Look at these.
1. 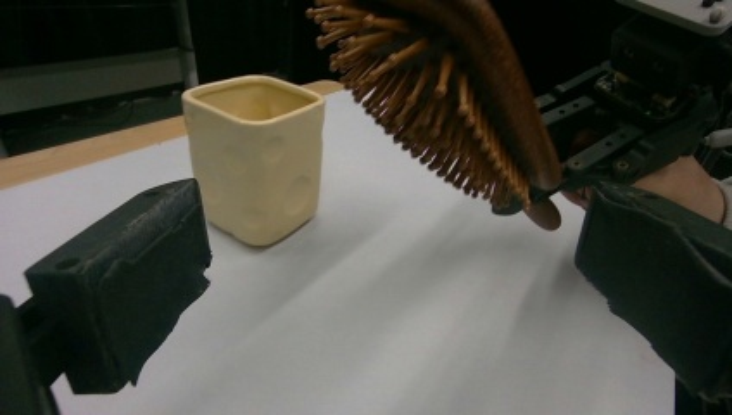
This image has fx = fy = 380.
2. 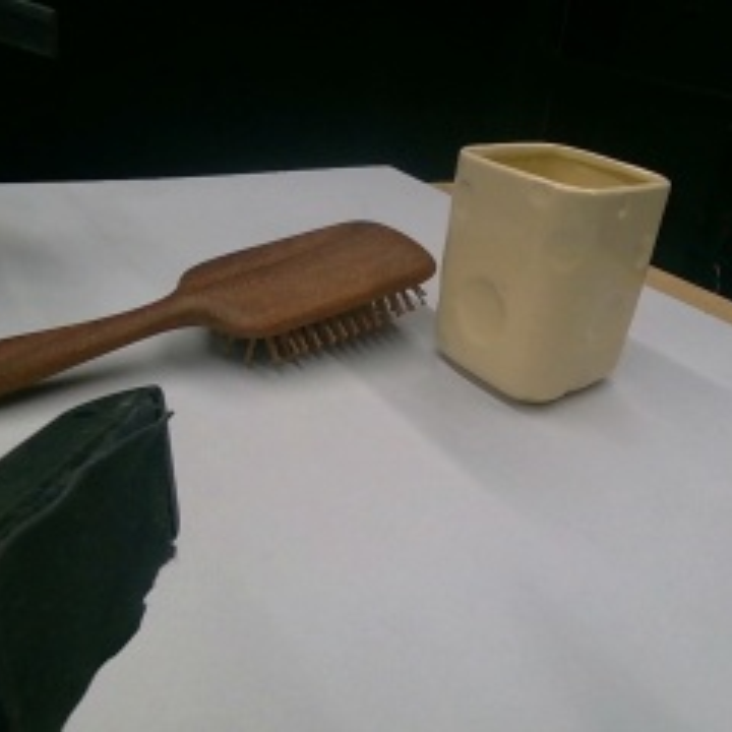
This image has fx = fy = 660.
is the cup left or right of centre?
Right
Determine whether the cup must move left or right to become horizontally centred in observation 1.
Right
